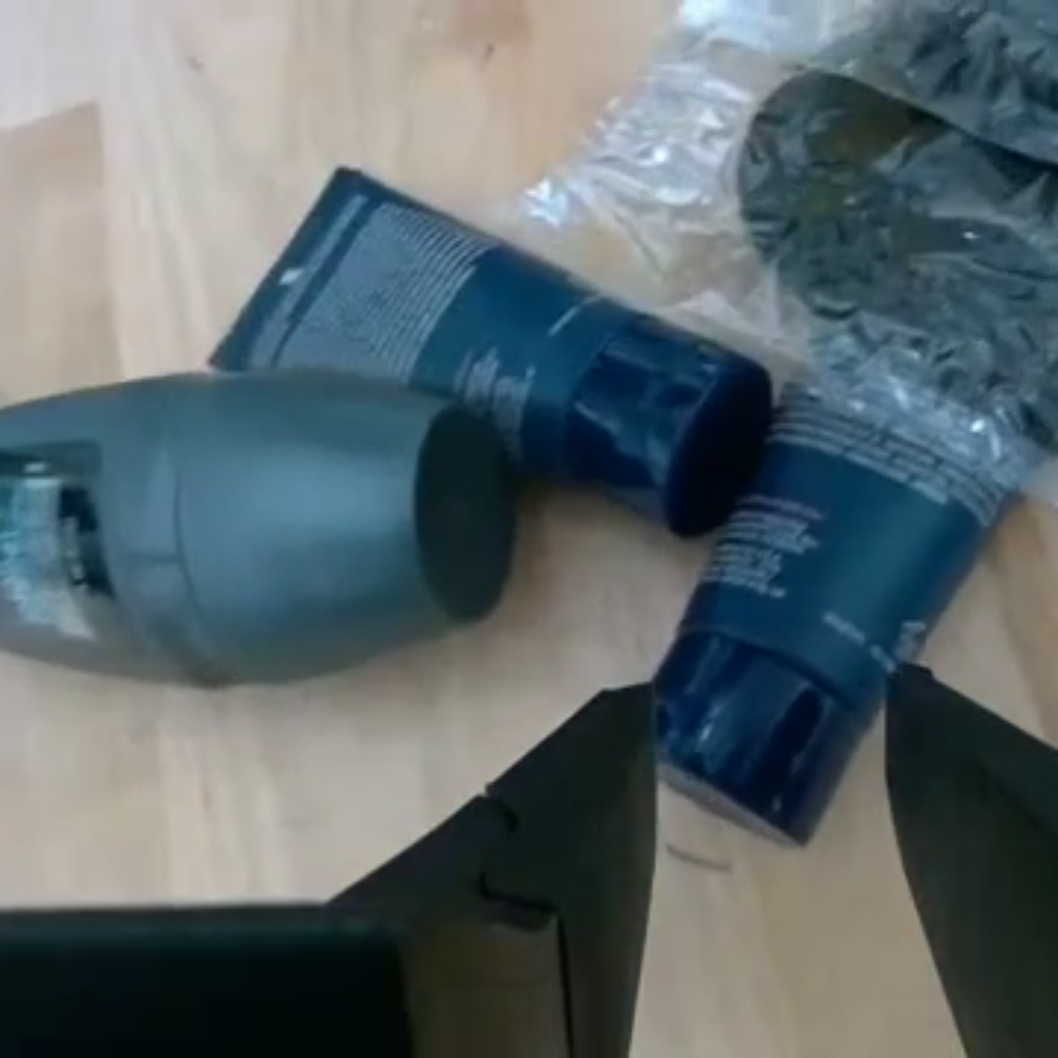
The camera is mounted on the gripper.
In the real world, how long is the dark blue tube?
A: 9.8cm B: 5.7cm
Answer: B
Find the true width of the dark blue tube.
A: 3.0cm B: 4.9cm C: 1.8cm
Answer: A
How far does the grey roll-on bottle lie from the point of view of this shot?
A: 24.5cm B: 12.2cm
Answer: B
